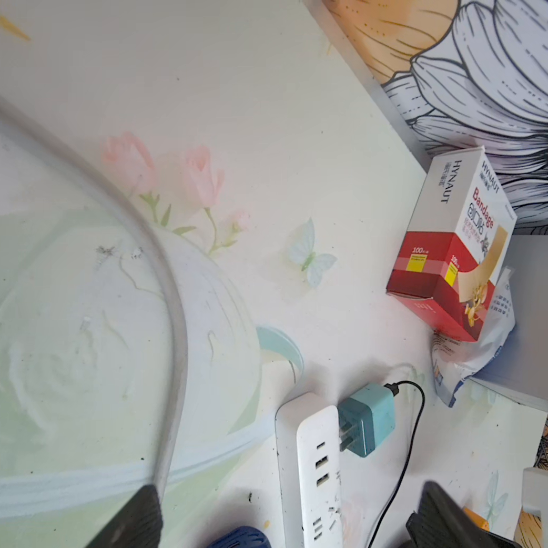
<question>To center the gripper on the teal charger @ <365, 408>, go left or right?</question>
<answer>right</answer>
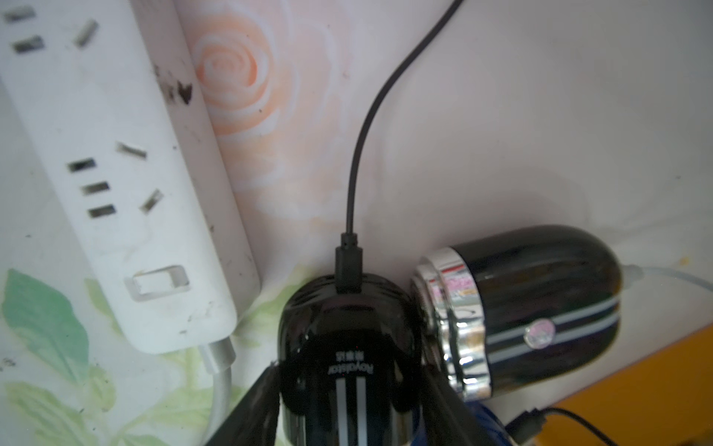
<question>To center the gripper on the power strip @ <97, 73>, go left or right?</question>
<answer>left</answer>
